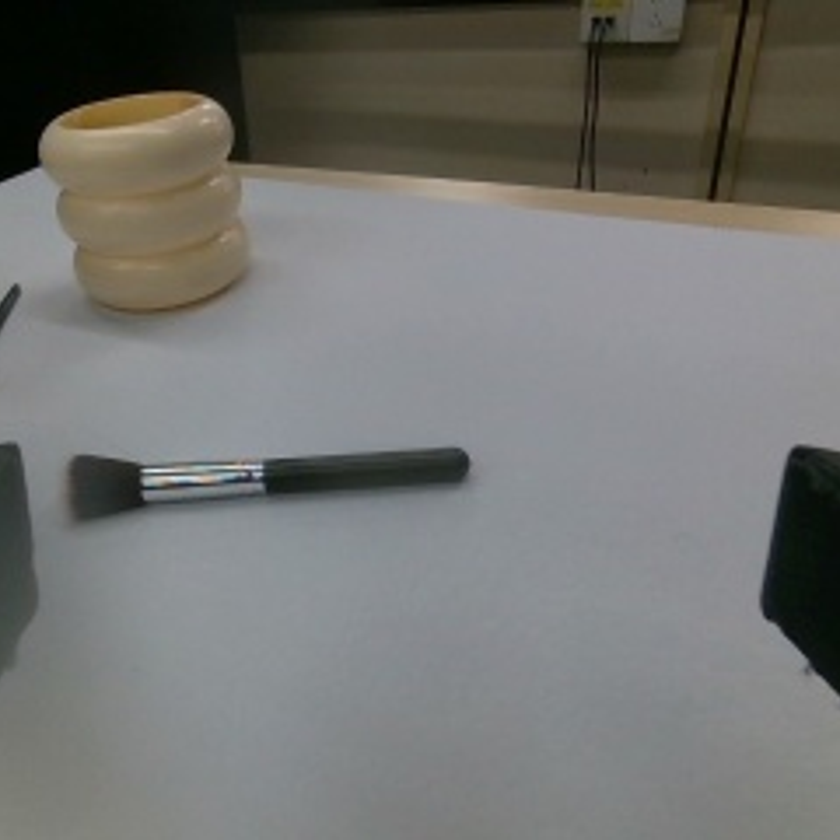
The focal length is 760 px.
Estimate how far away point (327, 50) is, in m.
1.590
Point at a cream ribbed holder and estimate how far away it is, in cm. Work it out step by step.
Pixel: (134, 148)
Edge pixels: (58, 215), (239, 189)
Size in the image = sqrt((239 - 58)^2 + (215 - 189)^2) = 183 px
True size: about 9.6 cm
Distance from the camera = focal length * true size / size in the image = 760 * 9.6 / 183 = 39.9 cm
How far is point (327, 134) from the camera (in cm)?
169.5
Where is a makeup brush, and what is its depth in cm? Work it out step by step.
Pixel: (113, 484)
Edge pixels: (71, 488), (456, 480)
Size in the image = sqrt((456 - 71)^2 + (488 - 480)^2) = 385 px
True size: about 14.3 cm
Distance from the camera = focal length * true size / size in the image = 760 * 14.3 / 385 = 28.2 cm
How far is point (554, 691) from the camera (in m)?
0.199
